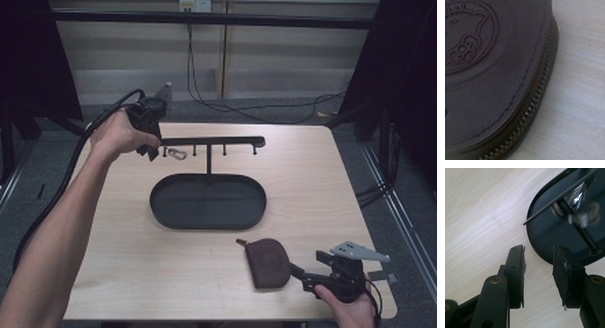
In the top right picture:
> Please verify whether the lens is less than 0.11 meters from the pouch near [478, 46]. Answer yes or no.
no
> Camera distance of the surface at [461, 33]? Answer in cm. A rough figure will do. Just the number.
16
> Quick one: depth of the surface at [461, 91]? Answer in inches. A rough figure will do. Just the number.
6
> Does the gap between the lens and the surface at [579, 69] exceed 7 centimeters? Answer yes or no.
yes
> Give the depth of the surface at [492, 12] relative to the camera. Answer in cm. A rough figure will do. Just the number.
16
